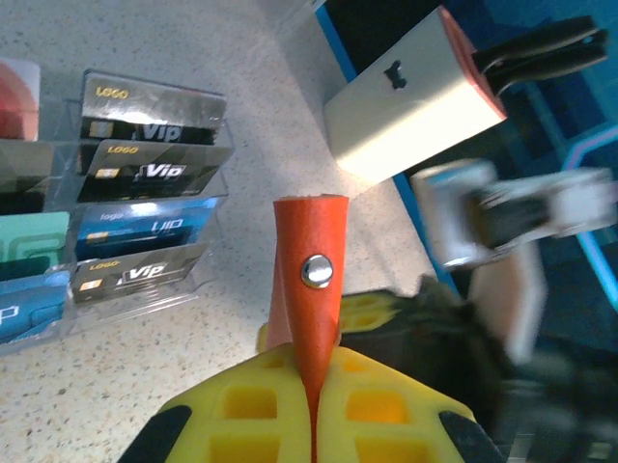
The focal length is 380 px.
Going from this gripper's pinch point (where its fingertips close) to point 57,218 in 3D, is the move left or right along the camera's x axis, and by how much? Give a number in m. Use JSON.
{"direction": "left", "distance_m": 0.127}

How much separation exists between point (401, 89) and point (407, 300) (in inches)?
14.02

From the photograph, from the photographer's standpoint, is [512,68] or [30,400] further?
[512,68]

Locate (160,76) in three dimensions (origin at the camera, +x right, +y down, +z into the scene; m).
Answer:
(-0.145, -0.151, 0.365)

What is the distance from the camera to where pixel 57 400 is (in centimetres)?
21.4

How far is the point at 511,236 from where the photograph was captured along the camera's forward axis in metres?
0.13

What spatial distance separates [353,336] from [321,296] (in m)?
0.09

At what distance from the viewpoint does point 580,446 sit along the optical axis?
0.14 metres

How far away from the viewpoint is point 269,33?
21.52 inches

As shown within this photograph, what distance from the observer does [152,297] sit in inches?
10.83

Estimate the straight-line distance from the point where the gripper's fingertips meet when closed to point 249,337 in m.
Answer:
0.24

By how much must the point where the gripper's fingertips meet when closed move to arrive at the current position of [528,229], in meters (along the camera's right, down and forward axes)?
(0.075, -0.035, 0.036)

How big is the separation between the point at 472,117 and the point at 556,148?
0.21 meters

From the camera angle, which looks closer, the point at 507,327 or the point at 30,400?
the point at 507,327

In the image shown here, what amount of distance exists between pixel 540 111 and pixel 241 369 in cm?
65.2

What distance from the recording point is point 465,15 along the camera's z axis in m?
0.61

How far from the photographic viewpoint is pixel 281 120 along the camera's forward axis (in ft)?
1.58

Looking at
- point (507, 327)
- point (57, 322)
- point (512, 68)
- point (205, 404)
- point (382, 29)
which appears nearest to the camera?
point (205, 404)

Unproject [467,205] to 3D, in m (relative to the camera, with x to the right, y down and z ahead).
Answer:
(0.056, -0.009, 0.132)

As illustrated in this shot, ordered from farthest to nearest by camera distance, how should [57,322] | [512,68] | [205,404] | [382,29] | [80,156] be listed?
1. [382,29]
2. [512,68]
3. [57,322]
4. [80,156]
5. [205,404]

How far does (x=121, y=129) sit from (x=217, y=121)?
63 mm

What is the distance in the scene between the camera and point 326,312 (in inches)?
2.86

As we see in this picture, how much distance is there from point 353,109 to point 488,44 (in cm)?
27.5

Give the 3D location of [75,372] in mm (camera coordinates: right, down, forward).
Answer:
(-141, 86, 226)

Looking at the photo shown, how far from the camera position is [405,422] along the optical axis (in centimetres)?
6.3

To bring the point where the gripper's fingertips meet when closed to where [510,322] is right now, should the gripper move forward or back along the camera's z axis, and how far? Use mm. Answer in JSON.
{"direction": "forward", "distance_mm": 55}

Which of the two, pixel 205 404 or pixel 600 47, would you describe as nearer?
pixel 205 404
